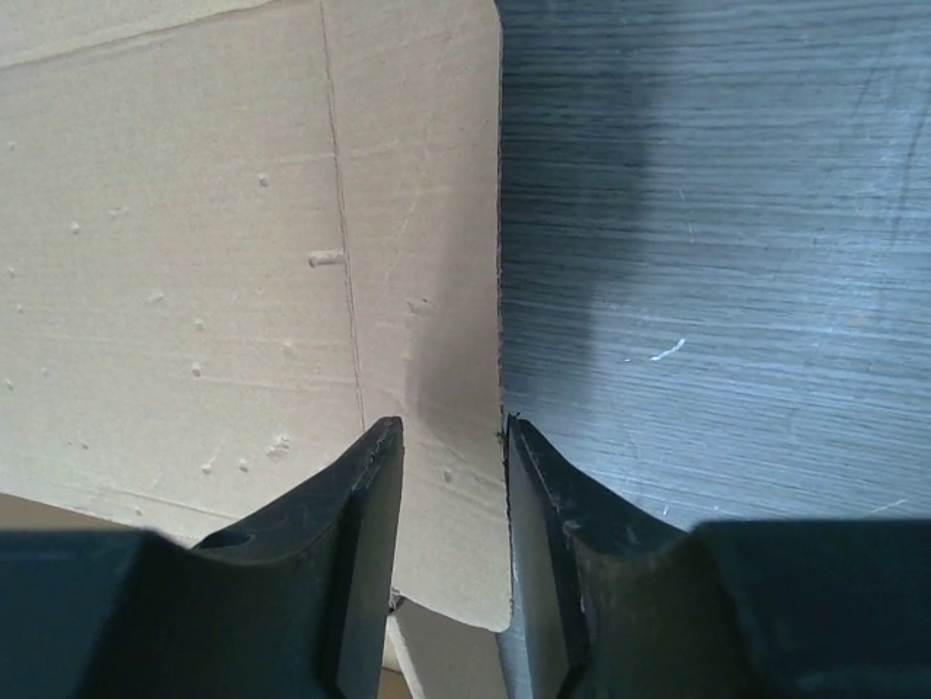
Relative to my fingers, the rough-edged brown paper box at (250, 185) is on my left.
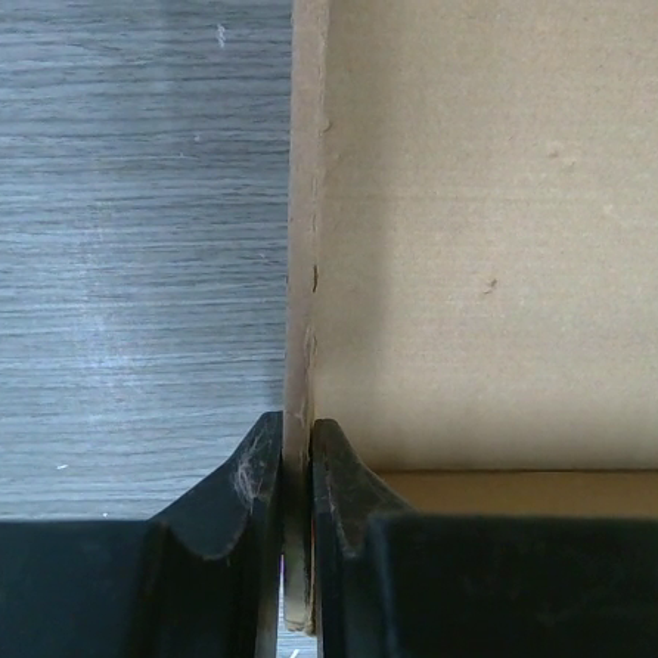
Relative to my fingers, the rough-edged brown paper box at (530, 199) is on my right.
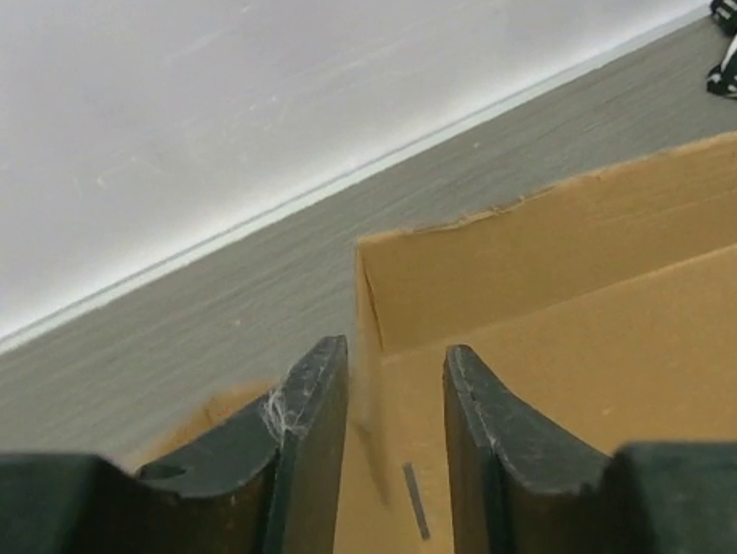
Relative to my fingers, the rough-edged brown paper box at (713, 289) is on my right.
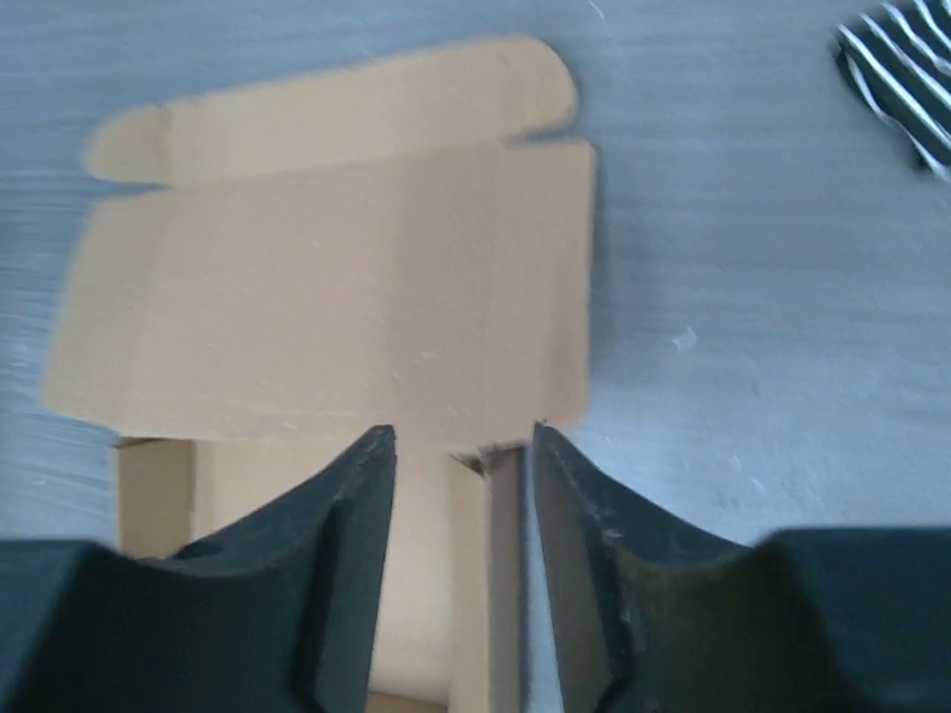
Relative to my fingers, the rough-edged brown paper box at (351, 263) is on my left.
